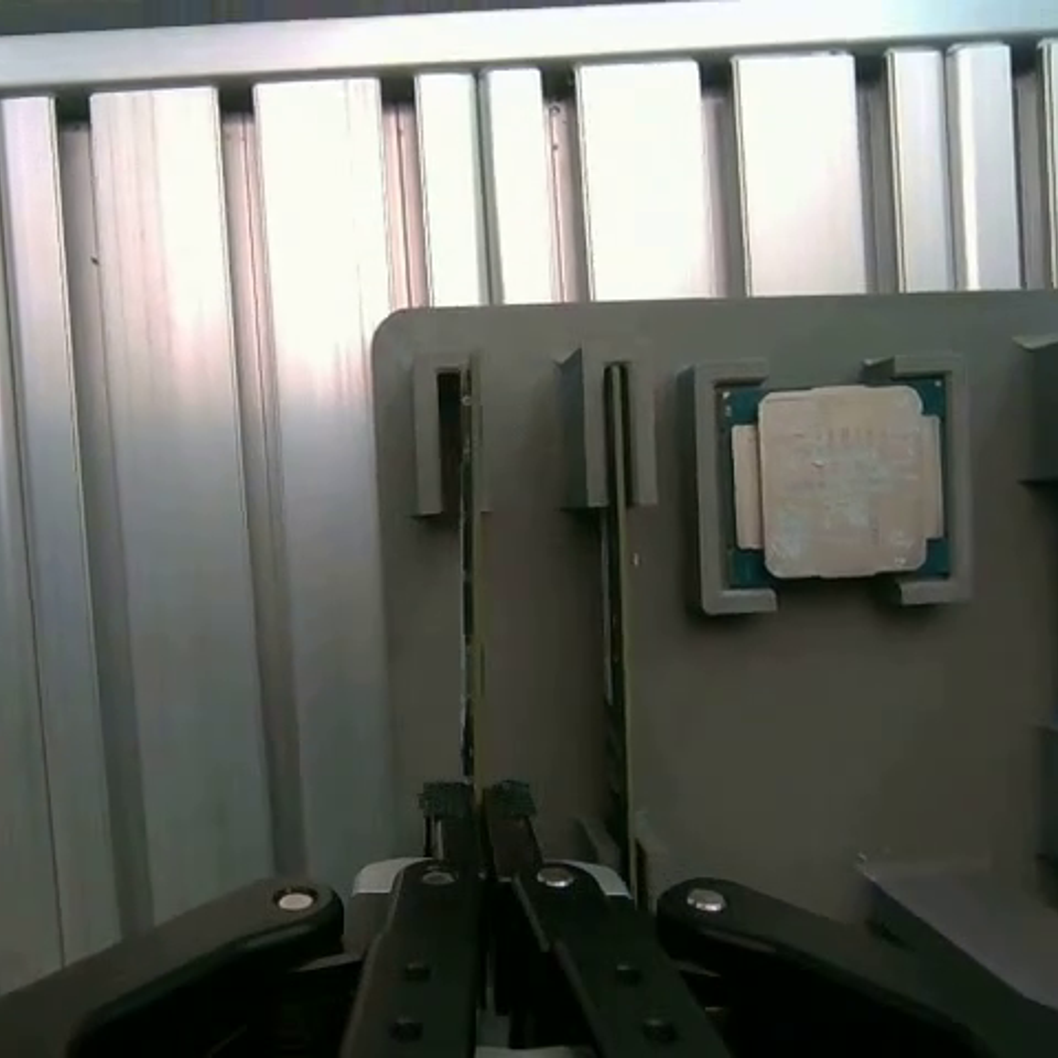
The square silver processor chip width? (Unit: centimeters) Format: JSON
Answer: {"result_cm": 4}
